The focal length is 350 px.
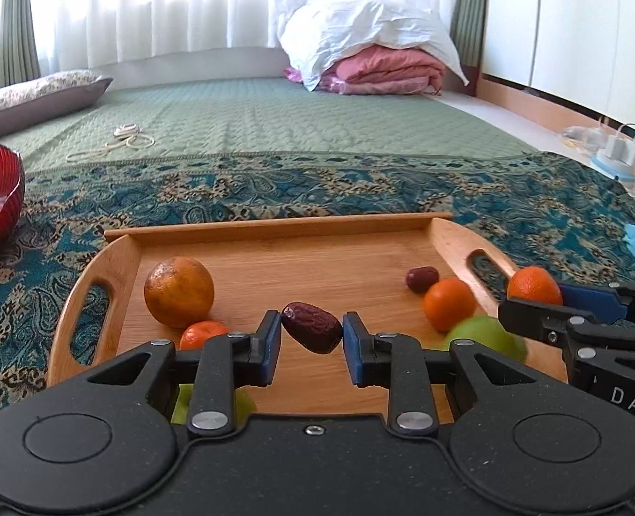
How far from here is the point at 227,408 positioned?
67 millimetres

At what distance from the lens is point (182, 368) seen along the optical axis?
0.092 meters

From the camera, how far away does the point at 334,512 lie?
0.042 metres

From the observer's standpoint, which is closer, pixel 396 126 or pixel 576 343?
pixel 576 343

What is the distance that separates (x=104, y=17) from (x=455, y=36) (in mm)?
1707

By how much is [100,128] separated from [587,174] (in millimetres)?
1202

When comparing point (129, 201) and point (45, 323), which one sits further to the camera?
point (129, 201)

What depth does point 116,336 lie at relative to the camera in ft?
0.742

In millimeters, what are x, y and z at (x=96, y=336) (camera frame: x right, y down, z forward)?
(-173, 65, 231)

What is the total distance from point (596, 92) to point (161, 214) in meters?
1.337

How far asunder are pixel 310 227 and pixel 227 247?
0.085 metres

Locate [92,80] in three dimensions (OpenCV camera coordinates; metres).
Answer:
(-0.808, -0.619, 0.935)

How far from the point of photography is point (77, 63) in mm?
1145

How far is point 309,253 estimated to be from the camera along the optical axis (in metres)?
0.333

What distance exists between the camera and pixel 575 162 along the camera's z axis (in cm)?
62.8

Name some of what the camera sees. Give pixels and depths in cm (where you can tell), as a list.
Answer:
- floral pillow (31,101): 79.6 cm
- coiled cord (122,142)
- green apple (487,338)
- green quilted mat (269,122): 78.4 cm
- dark red date (312,327): 14.9 cm
- small tangerine (202,332)

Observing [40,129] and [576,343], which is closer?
[576,343]

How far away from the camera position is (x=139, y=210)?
390 mm
